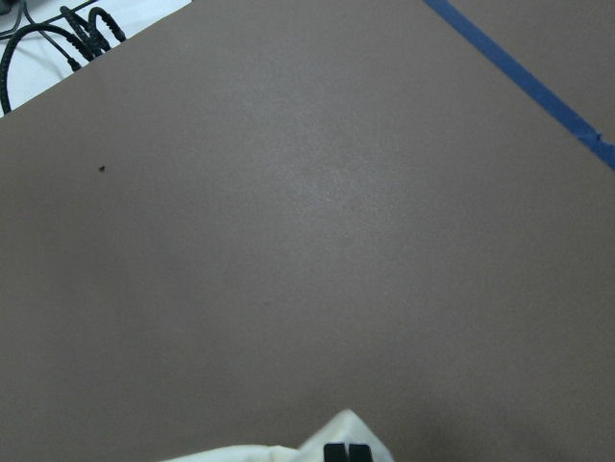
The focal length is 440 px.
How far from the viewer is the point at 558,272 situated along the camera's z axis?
0.197 m

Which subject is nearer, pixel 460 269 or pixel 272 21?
pixel 460 269

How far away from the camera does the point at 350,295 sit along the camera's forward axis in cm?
20.7

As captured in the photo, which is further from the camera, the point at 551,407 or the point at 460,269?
the point at 460,269

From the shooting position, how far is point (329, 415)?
189 millimetres

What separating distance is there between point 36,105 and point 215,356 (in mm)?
202

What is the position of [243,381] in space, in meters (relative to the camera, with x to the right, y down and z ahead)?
(-0.029, 0.068, 0.200)

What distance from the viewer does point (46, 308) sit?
22.8 cm

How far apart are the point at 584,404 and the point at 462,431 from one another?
0.162 feet

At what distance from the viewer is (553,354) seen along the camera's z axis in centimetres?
18.5

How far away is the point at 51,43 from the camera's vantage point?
43.2 cm

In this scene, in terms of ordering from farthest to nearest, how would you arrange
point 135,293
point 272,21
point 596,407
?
point 272,21 → point 135,293 → point 596,407

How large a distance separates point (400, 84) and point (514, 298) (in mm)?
128

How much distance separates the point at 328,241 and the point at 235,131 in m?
0.085

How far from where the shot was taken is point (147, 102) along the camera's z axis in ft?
0.878

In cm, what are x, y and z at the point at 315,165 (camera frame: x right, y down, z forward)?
(0.4, -3.4, 23.5)

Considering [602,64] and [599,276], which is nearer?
[599,276]

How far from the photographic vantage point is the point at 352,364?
0.641 ft

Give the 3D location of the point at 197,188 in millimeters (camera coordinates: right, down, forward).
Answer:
(-60, -22, 241)

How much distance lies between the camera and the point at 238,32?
10.93 inches

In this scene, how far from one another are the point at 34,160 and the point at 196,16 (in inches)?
5.30

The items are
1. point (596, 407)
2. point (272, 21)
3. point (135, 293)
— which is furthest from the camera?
point (272, 21)
